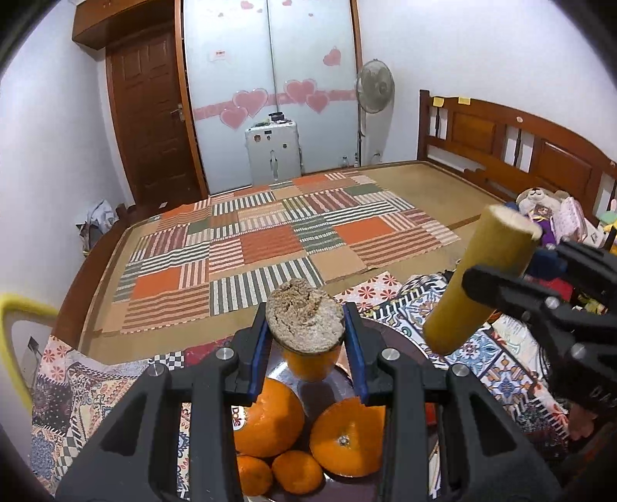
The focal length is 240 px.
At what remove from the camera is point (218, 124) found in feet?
5.275

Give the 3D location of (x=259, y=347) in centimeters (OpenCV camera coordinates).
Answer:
(-1.9, 3.8, 8.6)

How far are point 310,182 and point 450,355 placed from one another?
1.081 m

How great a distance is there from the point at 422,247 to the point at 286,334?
676 millimetres

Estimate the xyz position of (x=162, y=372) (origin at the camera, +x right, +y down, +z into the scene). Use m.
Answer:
(-0.051, 0.043, 0.063)

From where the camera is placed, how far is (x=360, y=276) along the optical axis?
59.3 cm

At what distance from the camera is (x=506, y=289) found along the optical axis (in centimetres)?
7.7

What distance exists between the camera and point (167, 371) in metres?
0.065

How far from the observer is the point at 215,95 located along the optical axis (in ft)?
4.823

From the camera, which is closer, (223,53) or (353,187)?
(353,187)

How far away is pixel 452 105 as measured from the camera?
3.388ft

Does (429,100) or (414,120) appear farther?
(414,120)

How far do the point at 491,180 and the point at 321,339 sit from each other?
1401mm

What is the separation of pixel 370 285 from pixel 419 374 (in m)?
0.511

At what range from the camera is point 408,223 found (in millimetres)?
784

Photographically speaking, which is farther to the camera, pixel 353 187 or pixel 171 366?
pixel 353 187

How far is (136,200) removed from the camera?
83.46 inches

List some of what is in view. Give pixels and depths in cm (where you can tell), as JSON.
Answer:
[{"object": "silver suitcase", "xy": [272, 154], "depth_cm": 154.4}, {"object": "plate", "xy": [390, 336]}]
